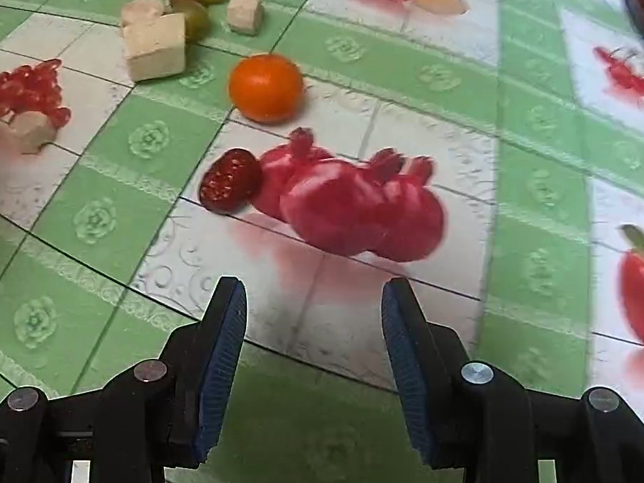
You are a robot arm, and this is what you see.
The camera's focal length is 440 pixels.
[request] Tell me the width of the orange at pixel [264, 86] in the real world. (in cm)
[reply] 3.5 centimeters.
[request] depth from camera for the orange at pixel [264, 86]
(in cm)
[reply] 19.2 centimeters.
